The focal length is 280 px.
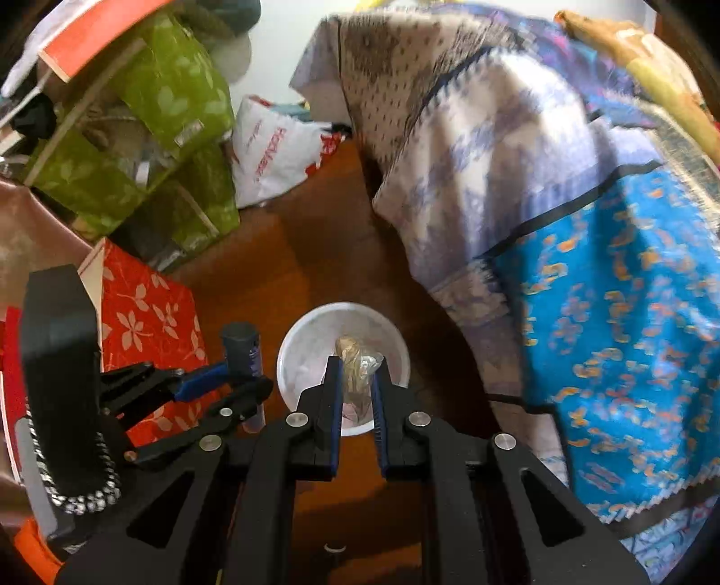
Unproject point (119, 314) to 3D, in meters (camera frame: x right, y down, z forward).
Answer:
(-0.417, 0.030, 0.369)

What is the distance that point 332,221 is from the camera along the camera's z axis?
681 millimetres

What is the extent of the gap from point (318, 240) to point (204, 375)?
542 mm

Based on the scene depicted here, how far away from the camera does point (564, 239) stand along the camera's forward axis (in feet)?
0.408

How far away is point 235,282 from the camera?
26.52 inches

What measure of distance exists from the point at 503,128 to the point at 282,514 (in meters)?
0.202

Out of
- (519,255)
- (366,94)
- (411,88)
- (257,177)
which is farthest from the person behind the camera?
(257,177)

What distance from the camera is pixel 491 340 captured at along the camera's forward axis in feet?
0.644

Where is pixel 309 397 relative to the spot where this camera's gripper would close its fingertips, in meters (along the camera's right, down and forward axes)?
(-0.015, -0.003, -0.040)

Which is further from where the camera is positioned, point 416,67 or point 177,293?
point 177,293

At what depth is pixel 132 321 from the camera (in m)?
0.399

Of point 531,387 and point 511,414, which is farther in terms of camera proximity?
point 511,414

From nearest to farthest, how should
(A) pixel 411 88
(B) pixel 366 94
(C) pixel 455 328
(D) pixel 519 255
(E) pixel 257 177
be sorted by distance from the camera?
(D) pixel 519 255, (A) pixel 411 88, (B) pixel 366 94, (C) pixel 455 328, (E) pixel 257 177

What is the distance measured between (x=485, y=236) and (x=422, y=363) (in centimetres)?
39.3

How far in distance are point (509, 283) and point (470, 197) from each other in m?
0.063

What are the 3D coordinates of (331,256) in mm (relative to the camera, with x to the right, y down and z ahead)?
(-47, -98, 646)

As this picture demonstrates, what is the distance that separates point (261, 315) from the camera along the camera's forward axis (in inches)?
24.75

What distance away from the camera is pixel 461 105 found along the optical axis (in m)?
0.136

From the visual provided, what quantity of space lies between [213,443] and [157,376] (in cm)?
12.4

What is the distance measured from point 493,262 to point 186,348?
0.620 metres

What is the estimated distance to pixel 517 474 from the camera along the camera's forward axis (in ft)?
0.160

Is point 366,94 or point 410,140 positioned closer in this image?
point 410,140

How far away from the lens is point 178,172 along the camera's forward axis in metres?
0.497

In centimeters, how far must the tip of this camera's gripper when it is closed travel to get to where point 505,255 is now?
12.2

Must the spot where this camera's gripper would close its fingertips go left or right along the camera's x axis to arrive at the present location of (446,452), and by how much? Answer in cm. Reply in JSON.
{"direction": "right", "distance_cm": 2.3}

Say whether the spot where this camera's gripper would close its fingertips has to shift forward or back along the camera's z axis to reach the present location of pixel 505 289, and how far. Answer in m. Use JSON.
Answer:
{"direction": "forward", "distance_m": 0.040}

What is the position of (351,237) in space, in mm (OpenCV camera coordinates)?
(0, -146, 655)
